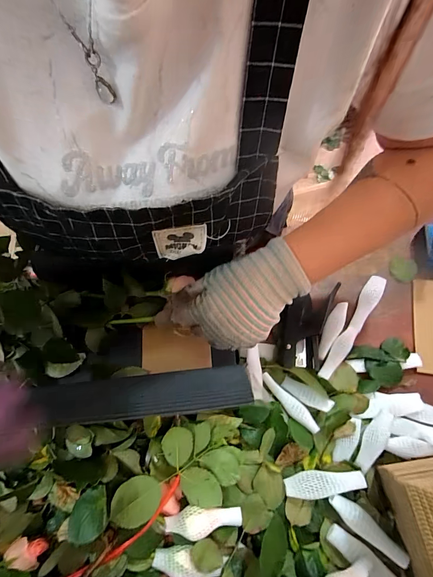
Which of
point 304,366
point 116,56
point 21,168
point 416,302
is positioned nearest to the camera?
point 116,56

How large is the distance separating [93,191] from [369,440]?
1.263ft

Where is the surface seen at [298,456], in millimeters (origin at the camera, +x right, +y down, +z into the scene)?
(99, 208, 342)

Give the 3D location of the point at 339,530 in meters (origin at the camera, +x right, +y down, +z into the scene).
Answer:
(0.137, 0.273, 0.307)

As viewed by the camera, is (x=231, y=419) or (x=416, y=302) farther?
(x=416, y=302)

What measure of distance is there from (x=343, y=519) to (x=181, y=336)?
273 millimetres

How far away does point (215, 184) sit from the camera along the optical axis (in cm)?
22.3

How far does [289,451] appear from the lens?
1.102 feet

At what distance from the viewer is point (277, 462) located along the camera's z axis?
1.088 ft

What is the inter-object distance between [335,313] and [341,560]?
0.970 feet

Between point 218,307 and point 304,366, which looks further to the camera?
point 304,366

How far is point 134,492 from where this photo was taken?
28.4 centimetres

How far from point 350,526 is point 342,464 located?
6.2 centimetres

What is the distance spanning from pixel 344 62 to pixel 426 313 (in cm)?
37.3

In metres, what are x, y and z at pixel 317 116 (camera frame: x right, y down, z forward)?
(0.064, -0.108, 0.213)

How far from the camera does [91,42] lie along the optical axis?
6.46 inches

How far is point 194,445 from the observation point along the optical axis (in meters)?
0.313

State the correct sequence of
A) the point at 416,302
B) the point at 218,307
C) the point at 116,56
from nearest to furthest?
the point at 116,56
the point at 218,307
the point at 416,302

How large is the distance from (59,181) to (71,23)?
3.23 inches

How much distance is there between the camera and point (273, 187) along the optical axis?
0.238 meters

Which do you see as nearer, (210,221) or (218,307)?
(210,221)

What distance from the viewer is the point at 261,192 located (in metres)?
0.241

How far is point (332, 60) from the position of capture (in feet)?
0.640
